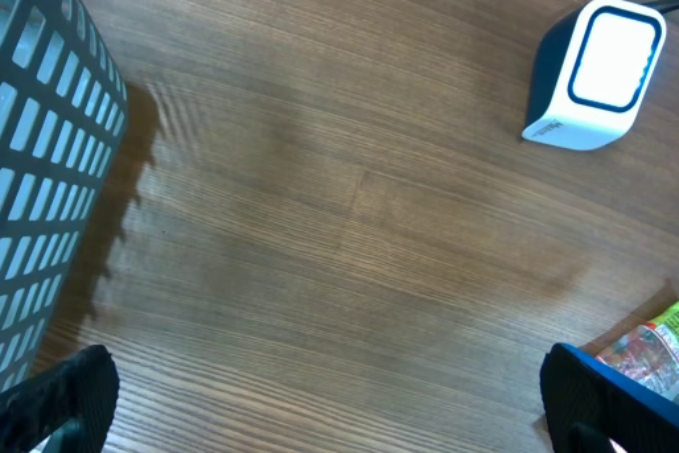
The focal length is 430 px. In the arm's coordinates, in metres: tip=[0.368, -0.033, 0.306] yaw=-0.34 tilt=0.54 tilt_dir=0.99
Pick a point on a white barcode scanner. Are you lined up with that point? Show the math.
White barcode scanner: pixel (601, 45)
Going straight down, the gripper lands at: (283, 275)
Offset right in the picture ≈ 0.279 m
Offset up in the picture ≈ 0.211 m
Picture right, in the arm's axes = (cos(yaw), sin(yaw)) = (cos(-0.34), sin(-0.34)) = (0.943, -0.333)
Picture up, in the arm's axes = (-sin(yaw), cos(yaw)) = (0.333, 0.943)
Move = offset right × picture right + offset up × picture up = 0.279 × (0.943, -0.333) + 0.211 × (0.333, 0.943) = (0.333, 0.106) m
Target = tip + move = (0.368, -0.033) + (0.333, 0.106) = (0.701, 0.073) m
Length of the move = √(0.333² + 0.106²) = 0.349 m
Lined up (within 0.02 m)? 0.349 ≥ 0.02, so no
